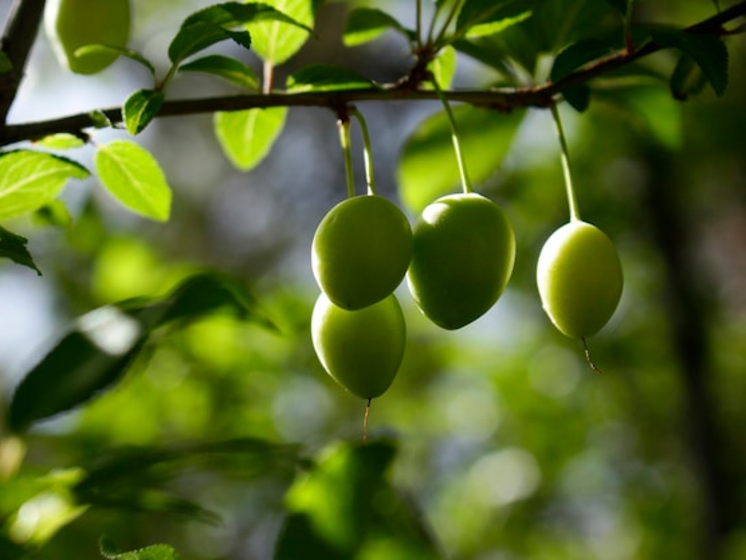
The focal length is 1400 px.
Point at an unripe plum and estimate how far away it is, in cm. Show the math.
Pixel: (580, 278)
Opposite edges: (577, 220), (581, 337)
Size in the image = √((581 - 577)² + (337 - 220)²) = 117 px
Physical size ≈ 2.1 cm
Depth = focal length × physical size / size in the image = 1400 × 2.1 / 117 = 25.1 cm
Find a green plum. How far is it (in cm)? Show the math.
Pixel: (460, 258)
Opposite edges: (444, 328), (475, 194)
Size in the image = √((475 - 444)² + (328 - 194)²) = 138 px
Physical size ≈ 2.4 cm
Depth = focal length × physical size / size in the image = 1400 × 2.4 / 138 = 24.3 cm
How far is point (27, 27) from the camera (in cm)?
26.6
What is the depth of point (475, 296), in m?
0.24
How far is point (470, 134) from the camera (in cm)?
33.8
